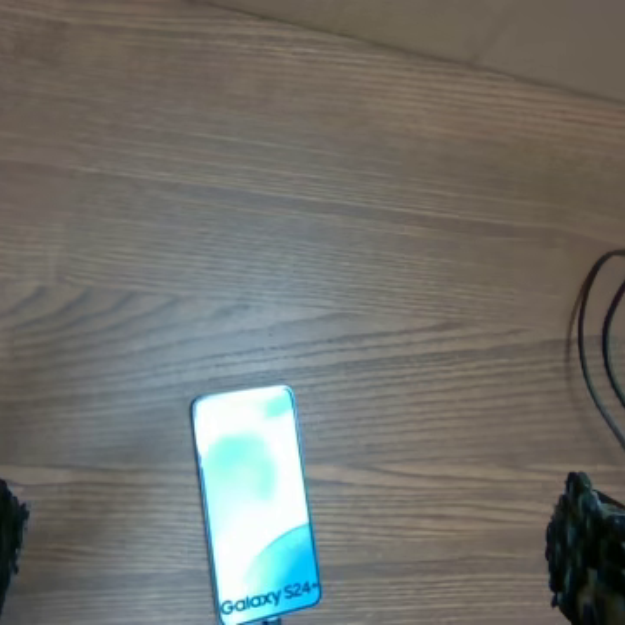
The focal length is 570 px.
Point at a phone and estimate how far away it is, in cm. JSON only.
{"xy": [256, 504], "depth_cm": 40.3}
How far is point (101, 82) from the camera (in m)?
0.44
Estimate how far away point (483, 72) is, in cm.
55.5
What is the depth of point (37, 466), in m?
0.37
